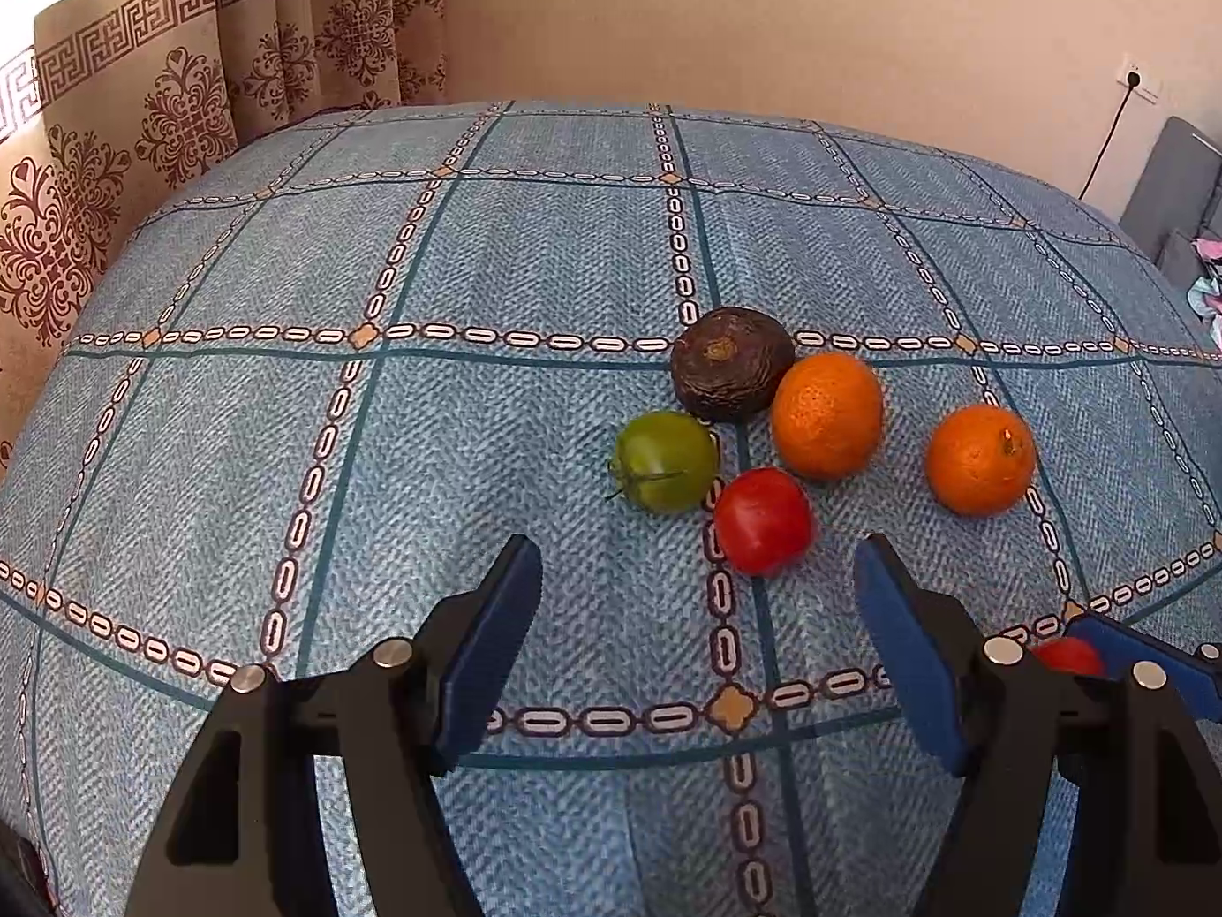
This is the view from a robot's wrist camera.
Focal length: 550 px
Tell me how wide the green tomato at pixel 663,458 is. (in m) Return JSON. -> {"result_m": 0.029}
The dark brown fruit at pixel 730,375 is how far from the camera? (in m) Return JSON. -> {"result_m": 0.171}
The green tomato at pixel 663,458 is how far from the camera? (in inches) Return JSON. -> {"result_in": 5.7}
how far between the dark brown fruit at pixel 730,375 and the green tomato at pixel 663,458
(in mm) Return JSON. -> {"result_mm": 41}
